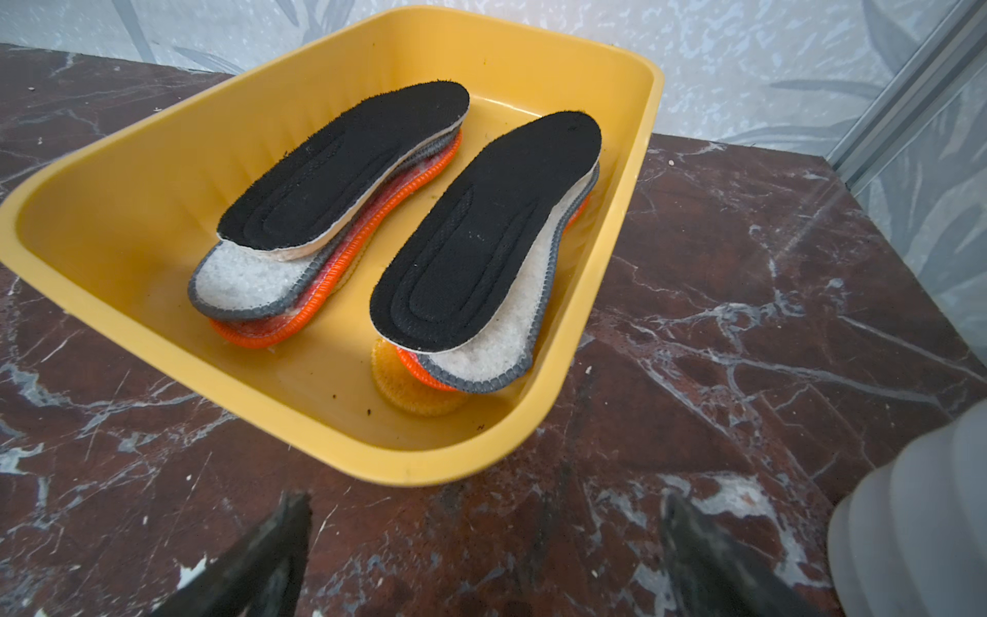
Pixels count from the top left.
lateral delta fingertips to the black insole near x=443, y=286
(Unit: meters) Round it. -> For the black insole near x=443, y=286: 0.02m to the left.
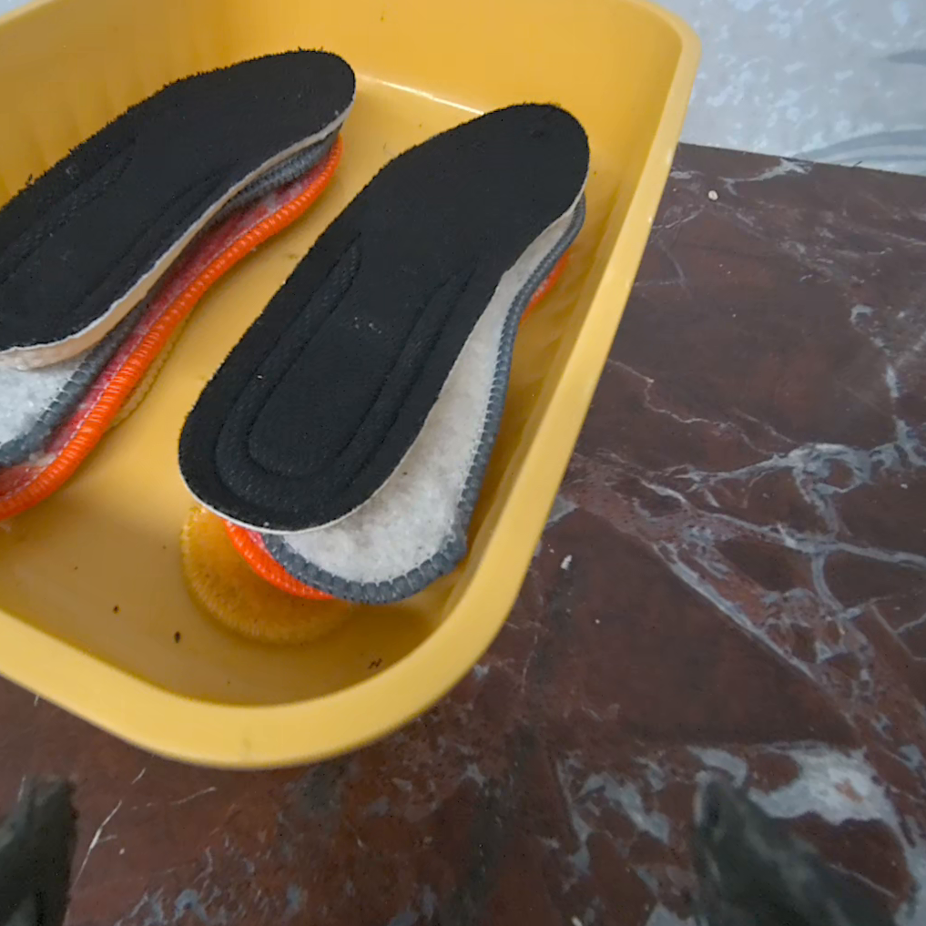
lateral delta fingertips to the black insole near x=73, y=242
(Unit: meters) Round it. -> For the black insole near x=73, y=242: 0.11m to the left.
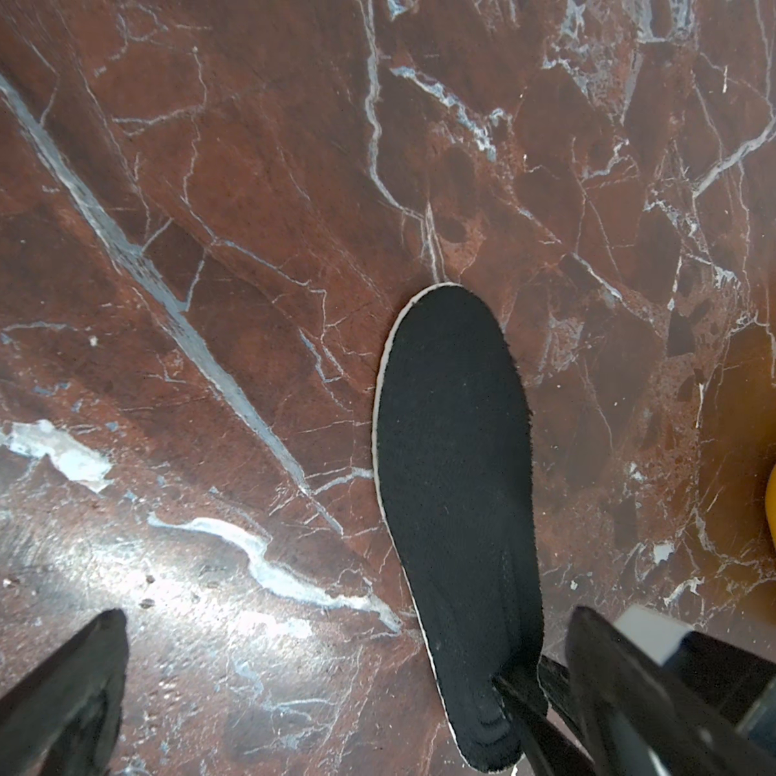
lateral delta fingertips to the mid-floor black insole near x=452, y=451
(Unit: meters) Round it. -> For the mid-floor black insole near x=452, y=451: 0.05m to the right.
